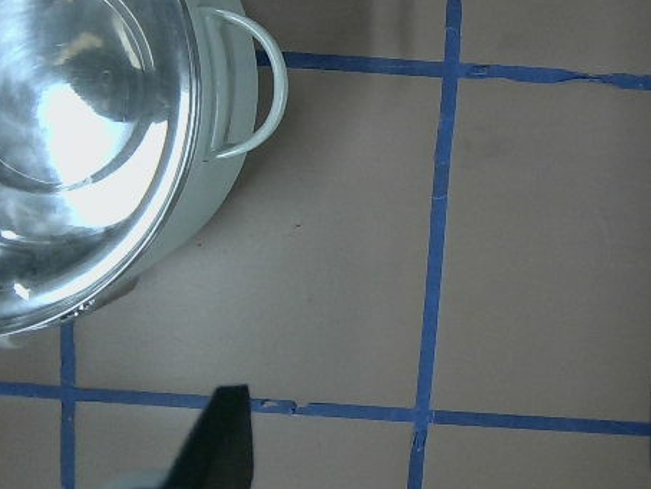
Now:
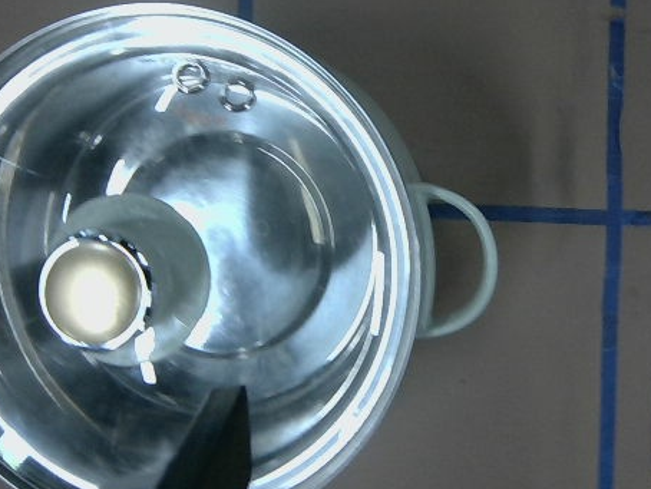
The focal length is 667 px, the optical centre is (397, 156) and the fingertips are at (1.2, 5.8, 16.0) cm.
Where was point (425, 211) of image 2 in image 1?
[219, 36]
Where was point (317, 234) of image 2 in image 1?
[135, 59]
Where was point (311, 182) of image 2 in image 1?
[122, 5]
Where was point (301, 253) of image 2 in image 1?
[118, 76]
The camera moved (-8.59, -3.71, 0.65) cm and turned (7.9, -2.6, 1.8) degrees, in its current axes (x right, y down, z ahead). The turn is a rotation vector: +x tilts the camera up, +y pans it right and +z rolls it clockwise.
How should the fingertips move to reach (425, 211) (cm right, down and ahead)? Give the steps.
Same point in image 1: (219, 36)
Lens distortion: small
With the camera's turn undone = (219, 36) rotated by (-7.9, 2.6, -1.8) degrees = (251, 135)
Shift in x = 251 - 425 = -174 px
Pixels from centre = 251 - 397 = -146 px
Depth = (focal length · move right - pixels from centre · move ahead) / shift = (667 · (-8.59) - (-146) · 0.65) / (-174) = (-5729.53 - (-94.9)) / (-174) = -5634.63 / (-174) = 32.4 cm
Right of the camera = (x - centre x) · depth / focal length = (425 - 397) · 32.4 / 667 = 1.4 cm
Down from the camera = (y - centre y) · depth / focal length = (211 - 156) · 32.4 / 667 = 2.7 cm
From the fingertips = (right, down, depth) - fingertips = (1.4, 2.7, 32.4) - (1.2, 5.8, 16.0) = (0.2, -3.1, 16.4) cm
Is that point where the fingertips would close? no
